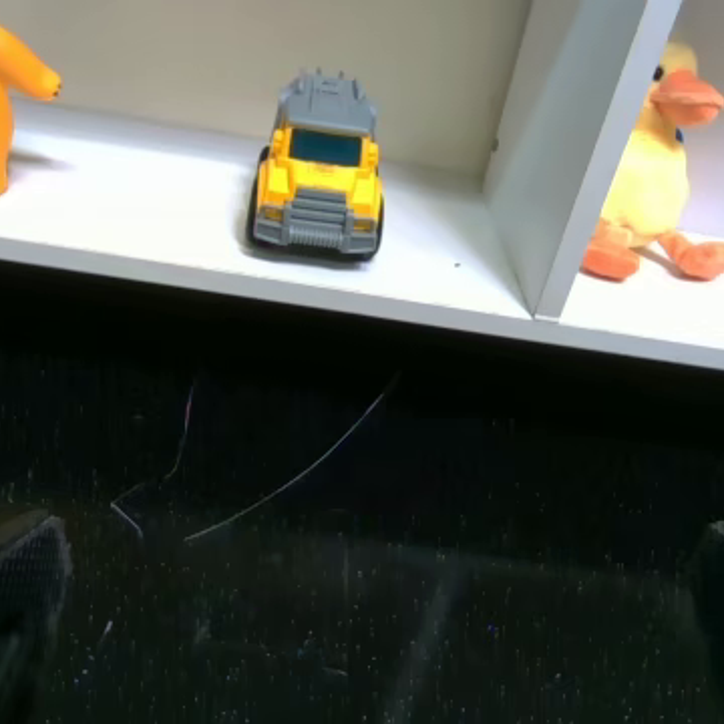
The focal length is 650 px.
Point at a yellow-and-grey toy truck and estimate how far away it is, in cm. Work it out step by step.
Position in the image: (320, 165)
Opposite edges: (261, 154), (378, 171)
Size in pixels = sqrt((378 - 261)^2 + (171 - 154)^2) = 118 px
Real size ≈ 5.8 cm
Distance = focal length * real size / size in pixels = 650 * 5.8 / 118 = 31.9 cm
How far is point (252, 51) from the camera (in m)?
0.435
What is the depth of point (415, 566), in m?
0.288
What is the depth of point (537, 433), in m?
0.380
